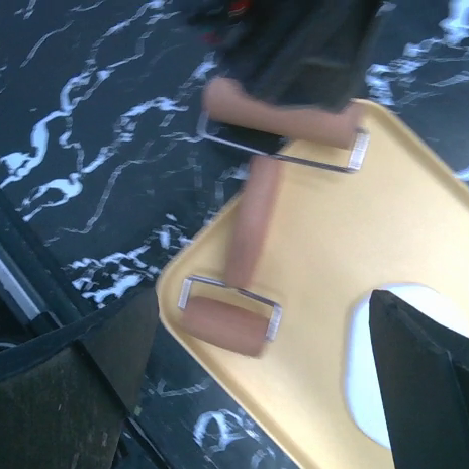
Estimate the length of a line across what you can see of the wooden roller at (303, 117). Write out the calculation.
True span ≈ 10.9 cm
Edge pixels: (203, 97), (357, 128)
Span in pixels = √((357 - 203)² + (128 - 97)²) = 157 px
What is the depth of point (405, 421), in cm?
10.6
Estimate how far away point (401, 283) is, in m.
0.313
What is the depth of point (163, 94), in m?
0.333
